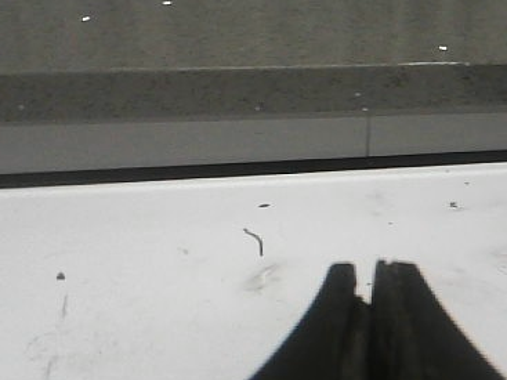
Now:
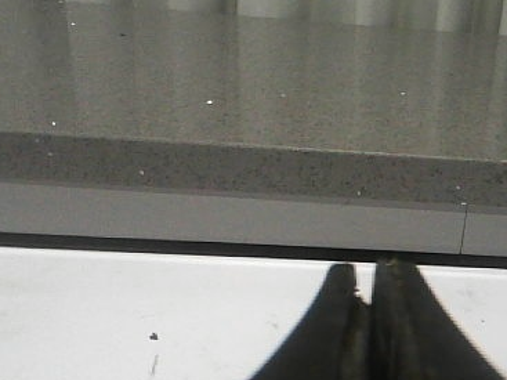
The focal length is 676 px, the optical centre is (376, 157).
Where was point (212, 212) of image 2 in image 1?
[104, 141]
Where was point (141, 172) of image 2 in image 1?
[20, 106]
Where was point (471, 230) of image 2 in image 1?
[376, 132]
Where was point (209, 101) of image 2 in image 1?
[85, 17]
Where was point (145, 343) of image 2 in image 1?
[53, 284]
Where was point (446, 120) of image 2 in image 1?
[343, 20]
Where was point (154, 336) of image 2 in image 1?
[61, 276]
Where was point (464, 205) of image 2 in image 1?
[366, 110]
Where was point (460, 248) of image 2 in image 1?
[366, 151]
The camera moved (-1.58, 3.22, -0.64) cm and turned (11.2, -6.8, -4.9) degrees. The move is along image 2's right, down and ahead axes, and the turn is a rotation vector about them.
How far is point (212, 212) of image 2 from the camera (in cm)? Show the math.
Match in image 1: (104, 141)
Lens distortion: small
With the camera's turn undone = (104, 141) rotated by (-11.2, 6.8, 4.9) degrees = (188, 253)
Parallax in y = 253 − 212 = 41 px
Pixels from centre = 253 − 157 = 96 px
Depth = (focal length × move down − pixels from centre × move ahead) / parallax = (676 × 3.22 − 96 × (-0.64)) / 41 = (2176.72 − (-61.44)) / 41 = 2238.16 / 41 = 54.6 cm
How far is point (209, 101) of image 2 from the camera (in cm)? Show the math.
Match in image 1: (85, 17)
Lens distortion: small
With the camera's turn undone = (85, 17) rotated by (-11.2, 6.8, 4.9) degrees = (188, 135)
Parallax in y = 135 − 101 = 34 px
Pixels from centre = 135 − 157 = -22 px
Depth = (focal length × move down − pixels from centre × move ahead) / parallax = (676 × 3.22 − (-22) × (-0.64)) / 34 = (2176.72 − 14.08) / 34 = 2162.64 / 34 = 63.6 cm
